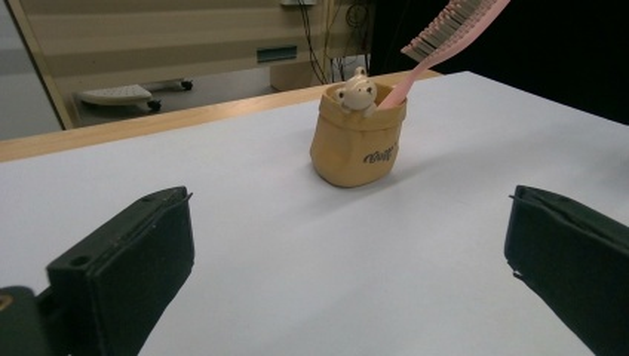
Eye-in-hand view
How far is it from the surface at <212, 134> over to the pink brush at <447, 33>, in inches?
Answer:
Approximately 10.3 inches.
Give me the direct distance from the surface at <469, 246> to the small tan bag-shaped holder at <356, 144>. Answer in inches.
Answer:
Around 4.8 inches.
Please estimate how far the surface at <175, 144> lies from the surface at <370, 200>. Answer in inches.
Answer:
About 8.5 inches, straight-line.
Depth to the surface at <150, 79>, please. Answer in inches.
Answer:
The camera is 51.4 inches from the surface at <150, 79>.
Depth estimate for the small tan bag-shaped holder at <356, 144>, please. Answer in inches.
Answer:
The camera is 10.8 inches from the small tan bag-shaped holder at <356, 144>.
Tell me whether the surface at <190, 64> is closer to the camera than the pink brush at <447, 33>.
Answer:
No
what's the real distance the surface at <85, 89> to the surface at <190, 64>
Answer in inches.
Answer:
About 15.8 inches apart.
